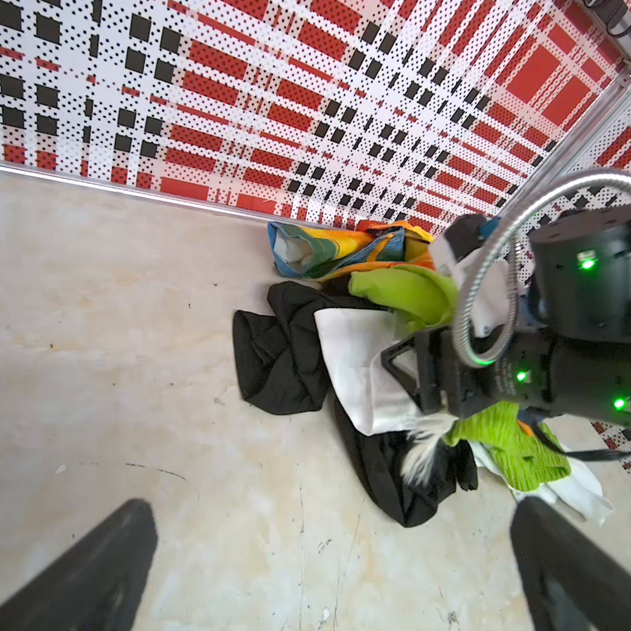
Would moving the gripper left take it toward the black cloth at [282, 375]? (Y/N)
Y
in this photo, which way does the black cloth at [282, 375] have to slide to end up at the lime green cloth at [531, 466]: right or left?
Right
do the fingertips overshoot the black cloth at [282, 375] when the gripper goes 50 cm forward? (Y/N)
Y
